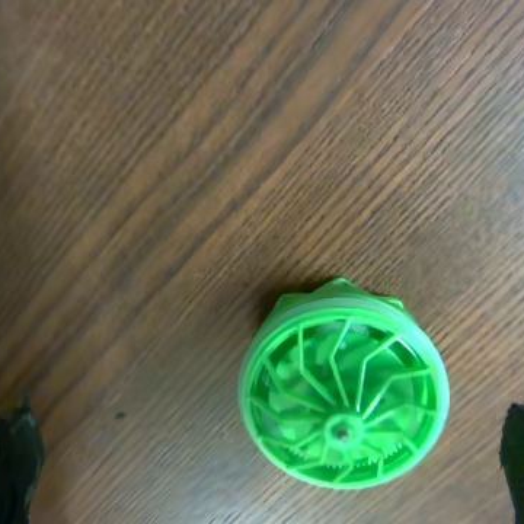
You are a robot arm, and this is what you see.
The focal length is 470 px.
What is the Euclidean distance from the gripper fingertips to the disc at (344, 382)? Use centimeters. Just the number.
2.7

